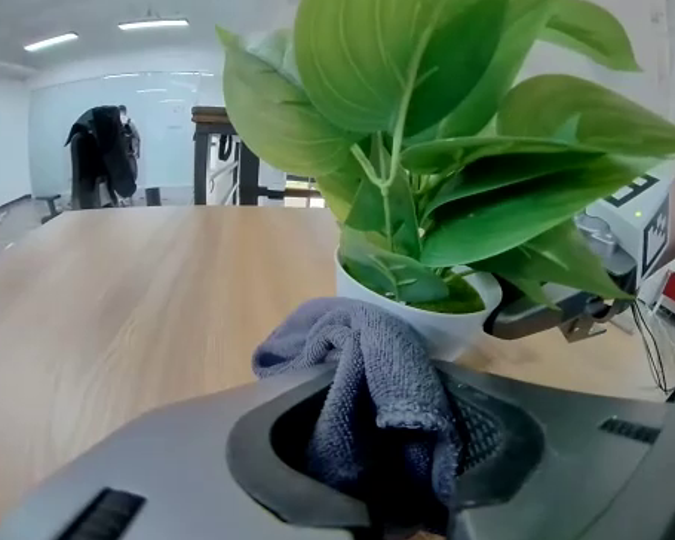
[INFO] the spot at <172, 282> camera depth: 25.6 cm
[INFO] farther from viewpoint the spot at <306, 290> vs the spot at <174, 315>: the spot at <306, 290>
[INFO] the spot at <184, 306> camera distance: 22.3 cm
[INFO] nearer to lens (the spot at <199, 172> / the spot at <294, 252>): the spot at <294, 252>
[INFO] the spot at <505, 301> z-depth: 11.8 cm
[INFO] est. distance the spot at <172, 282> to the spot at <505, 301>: 33.8 cm
